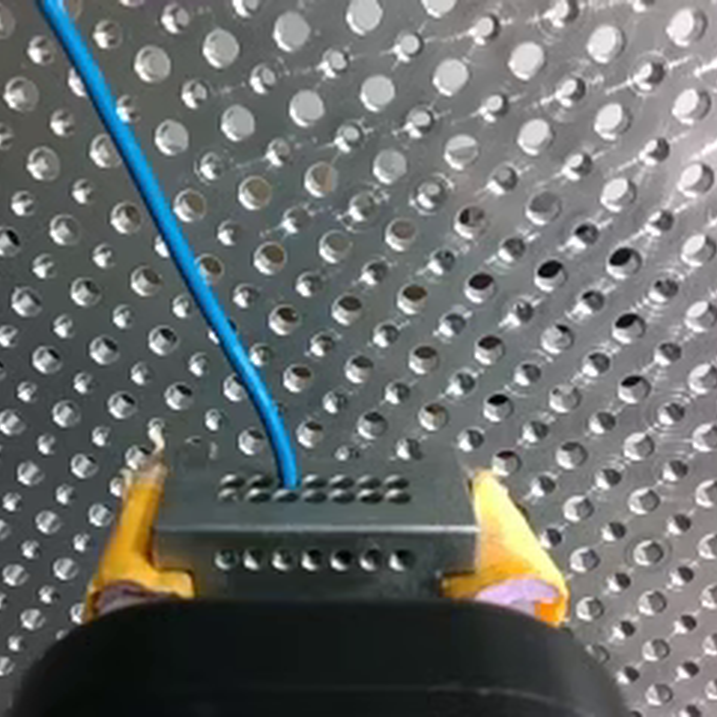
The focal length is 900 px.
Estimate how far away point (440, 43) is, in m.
0.240
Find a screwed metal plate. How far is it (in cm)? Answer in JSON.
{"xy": [557, 213], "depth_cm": 25.5}
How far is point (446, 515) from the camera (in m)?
0.116
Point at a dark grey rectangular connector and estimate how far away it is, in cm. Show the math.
Location: (354, 536)
Endpoints: (159, 518), (476, 538)
Span in the image = sqrt((476 - 159)^2 + (538 - 518)^2) = 318 px
Physical span: about 4.1 cm
Depth = focal length * physical span / span in the image = 900 * 4.1 / 318 = 11.6 cm
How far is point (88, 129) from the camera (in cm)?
26.1
